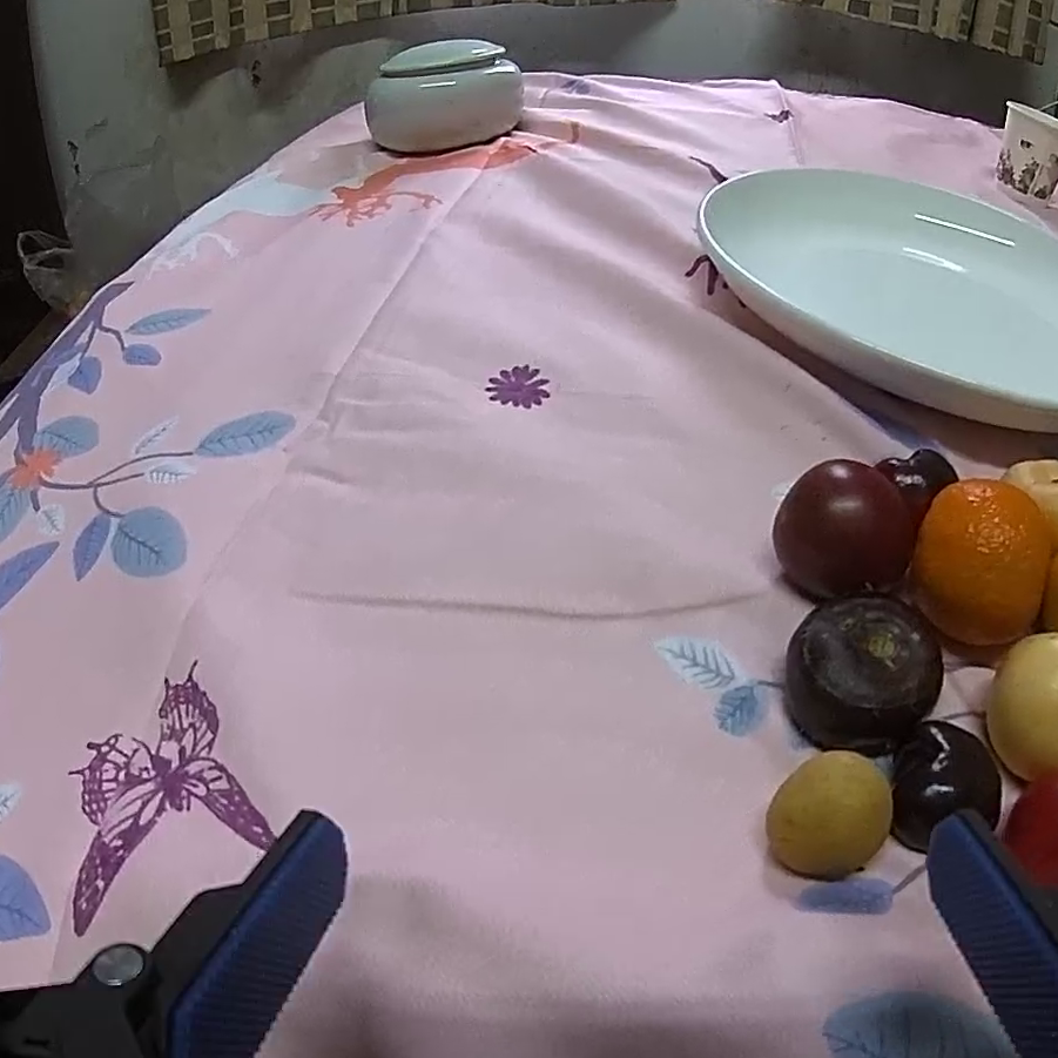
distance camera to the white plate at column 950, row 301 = 32.7cm
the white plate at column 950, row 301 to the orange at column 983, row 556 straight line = 22.5cm
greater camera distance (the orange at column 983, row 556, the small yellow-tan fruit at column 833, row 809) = The orange
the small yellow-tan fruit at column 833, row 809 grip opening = 3.0cm
